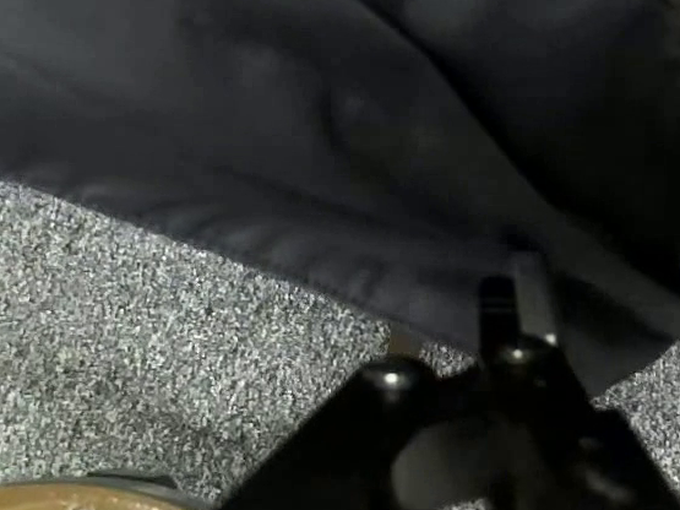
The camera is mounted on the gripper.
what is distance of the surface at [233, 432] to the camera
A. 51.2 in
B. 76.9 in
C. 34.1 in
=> C
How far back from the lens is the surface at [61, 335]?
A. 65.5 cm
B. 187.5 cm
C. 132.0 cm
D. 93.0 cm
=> D
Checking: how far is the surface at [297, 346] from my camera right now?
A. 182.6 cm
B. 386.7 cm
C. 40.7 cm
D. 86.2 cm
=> D
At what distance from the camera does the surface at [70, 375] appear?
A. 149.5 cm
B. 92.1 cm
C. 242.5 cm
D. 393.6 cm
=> B
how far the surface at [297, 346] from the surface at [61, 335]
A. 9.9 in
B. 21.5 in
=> A
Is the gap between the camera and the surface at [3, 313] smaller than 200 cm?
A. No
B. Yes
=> B
